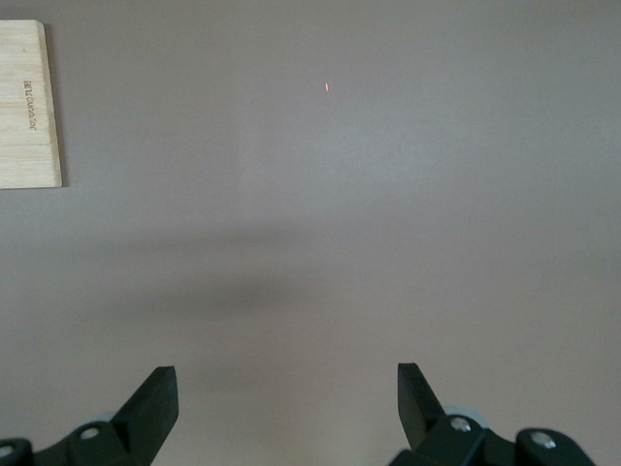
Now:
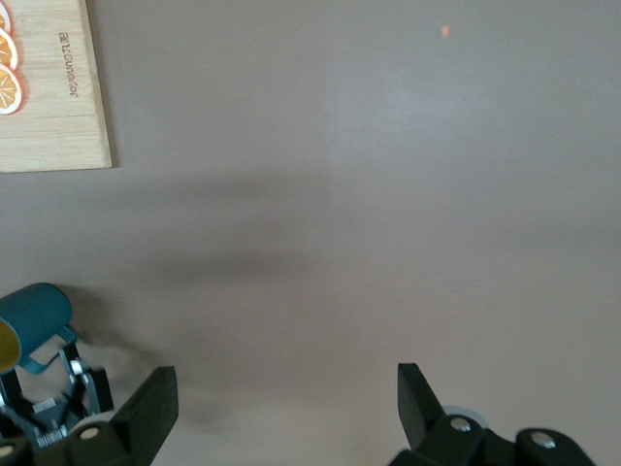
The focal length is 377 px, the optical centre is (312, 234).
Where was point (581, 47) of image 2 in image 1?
[428, 100]
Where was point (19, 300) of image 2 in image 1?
out of view
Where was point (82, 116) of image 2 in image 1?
[39, 145]
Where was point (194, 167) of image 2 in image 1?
[131, 187]
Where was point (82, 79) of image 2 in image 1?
[41, 116]
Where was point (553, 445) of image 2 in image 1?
on the gripper
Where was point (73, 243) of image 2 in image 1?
[24, 250]
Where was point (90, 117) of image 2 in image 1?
[45, 146]
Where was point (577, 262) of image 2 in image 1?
[444, 267]
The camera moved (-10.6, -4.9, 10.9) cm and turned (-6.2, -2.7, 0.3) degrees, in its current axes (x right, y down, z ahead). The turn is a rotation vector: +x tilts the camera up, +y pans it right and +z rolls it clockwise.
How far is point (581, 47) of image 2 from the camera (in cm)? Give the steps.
In image 1: (428, 100)
Lens distortion: small
Corrected for the turn = (428, 100) rotated by (6.2, 2.7, -0.3) degrees = (453, 49)
Shift in x = 453 - 581 = -128 px
Pixels from centre = 453 - 312 = 141 px
Depth = (focal length * move right - pixels from centre * move ahead) / shift = (377 * (-10.6) - 141 * 10.9) / (-128) = (-3996.2 - 1536.9) / (-128) = -5533.1 / (-128) = 43.2 cm
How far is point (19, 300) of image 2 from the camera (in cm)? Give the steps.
In image 1: out of view, so can't triangulate
Depth by eye ~ 45.4 cm
